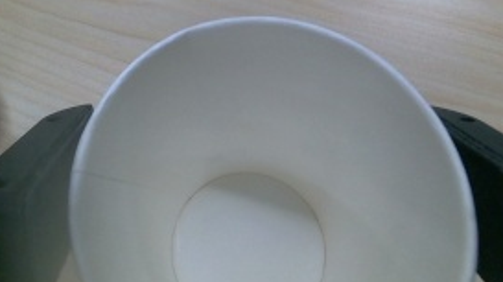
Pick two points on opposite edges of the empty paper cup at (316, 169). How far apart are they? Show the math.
Real size ≈ 7.1 cm
Edges: (72, 169), (463, 169)
Size in pixels = 463 - 72 = 391 px
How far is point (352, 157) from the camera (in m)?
0.096
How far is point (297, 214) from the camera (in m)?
0.147
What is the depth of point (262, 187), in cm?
15.2
